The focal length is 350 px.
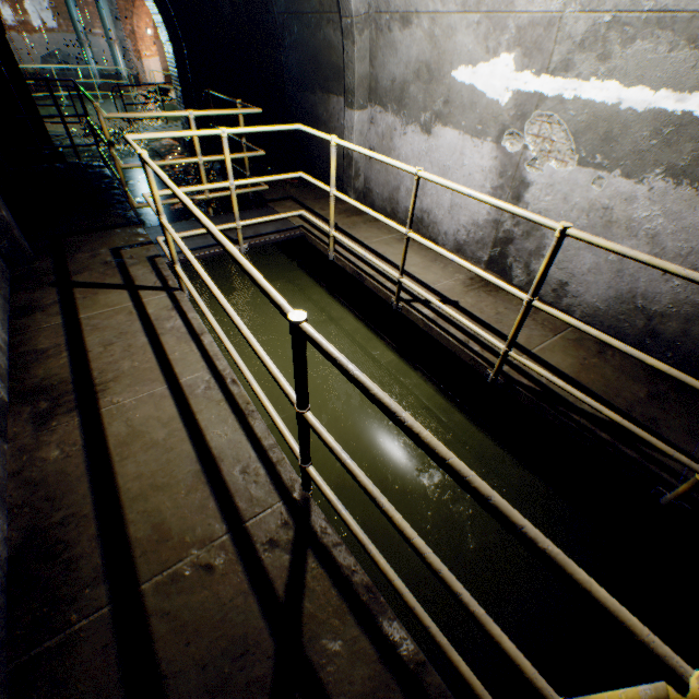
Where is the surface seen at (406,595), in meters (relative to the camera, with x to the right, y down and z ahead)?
(0.24, 1.03, 1.46)

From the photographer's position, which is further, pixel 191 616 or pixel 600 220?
pixel 600 220

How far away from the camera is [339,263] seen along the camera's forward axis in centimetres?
433

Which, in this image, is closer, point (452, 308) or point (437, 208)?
point (452, 308)

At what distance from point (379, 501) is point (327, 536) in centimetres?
77

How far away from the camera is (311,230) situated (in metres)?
4.80

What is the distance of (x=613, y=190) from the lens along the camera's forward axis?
9.64 ft

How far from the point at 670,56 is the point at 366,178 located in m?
3.69

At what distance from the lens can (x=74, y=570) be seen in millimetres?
1693

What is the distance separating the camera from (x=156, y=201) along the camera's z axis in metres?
2.95

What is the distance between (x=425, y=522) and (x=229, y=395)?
1909 millimetres

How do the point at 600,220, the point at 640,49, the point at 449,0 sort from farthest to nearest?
the point at 449,0 > the point at 600,220 > the point at 640,49

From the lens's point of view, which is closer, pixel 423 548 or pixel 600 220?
pixel 423 548

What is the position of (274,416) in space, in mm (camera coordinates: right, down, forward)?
(-450, 404, 2102)

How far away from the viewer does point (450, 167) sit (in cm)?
415

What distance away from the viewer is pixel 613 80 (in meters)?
2.66

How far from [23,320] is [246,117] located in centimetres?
725

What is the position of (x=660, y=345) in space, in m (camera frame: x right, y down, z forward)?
(2.75, -0.03, 3.10)

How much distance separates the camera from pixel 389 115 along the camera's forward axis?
4.62 meters

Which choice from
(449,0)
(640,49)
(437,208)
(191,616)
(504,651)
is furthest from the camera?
(437,208)

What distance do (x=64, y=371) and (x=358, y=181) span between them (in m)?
4.60

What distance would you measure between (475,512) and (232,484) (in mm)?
2107

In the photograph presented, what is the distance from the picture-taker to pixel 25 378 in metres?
2.57
